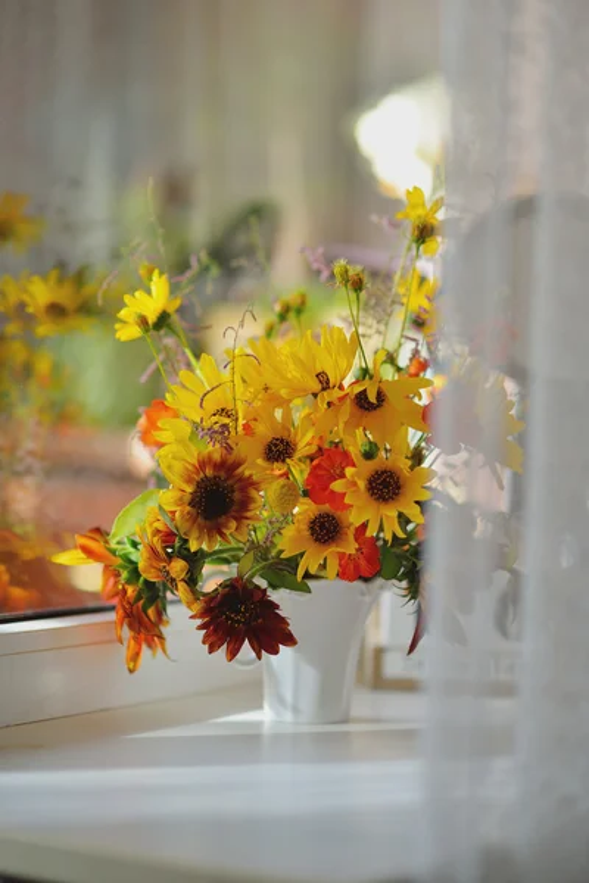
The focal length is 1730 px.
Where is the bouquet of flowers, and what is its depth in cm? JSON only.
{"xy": [287, 452], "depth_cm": 121.7}
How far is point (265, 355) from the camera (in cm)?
123.4
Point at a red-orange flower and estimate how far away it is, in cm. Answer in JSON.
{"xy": [242, 620], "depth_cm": 119.8}
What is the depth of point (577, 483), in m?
0.99
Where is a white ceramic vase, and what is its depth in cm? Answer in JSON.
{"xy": [318, 652], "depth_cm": 130.3}
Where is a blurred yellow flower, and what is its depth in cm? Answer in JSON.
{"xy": [147, 309], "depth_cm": 126.5}
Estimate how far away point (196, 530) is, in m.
1.19
